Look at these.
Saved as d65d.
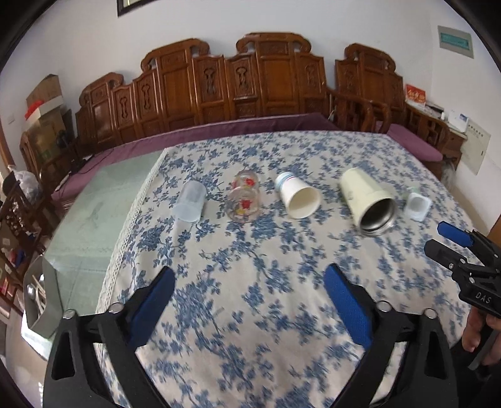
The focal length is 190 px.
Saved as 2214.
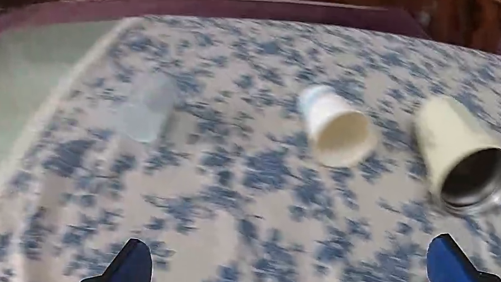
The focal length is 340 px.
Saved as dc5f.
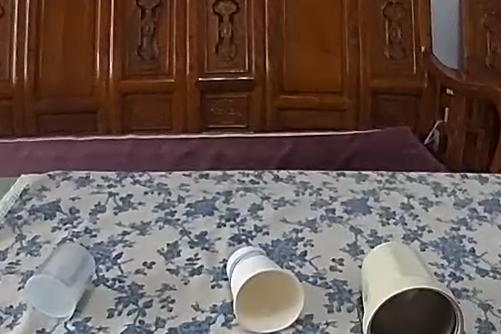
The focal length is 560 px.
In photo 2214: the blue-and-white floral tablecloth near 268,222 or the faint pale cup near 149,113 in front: blue-and-white floral tablecloth
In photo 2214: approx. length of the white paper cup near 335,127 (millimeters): 99
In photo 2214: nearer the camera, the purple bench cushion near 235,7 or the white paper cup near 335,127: white paper cup
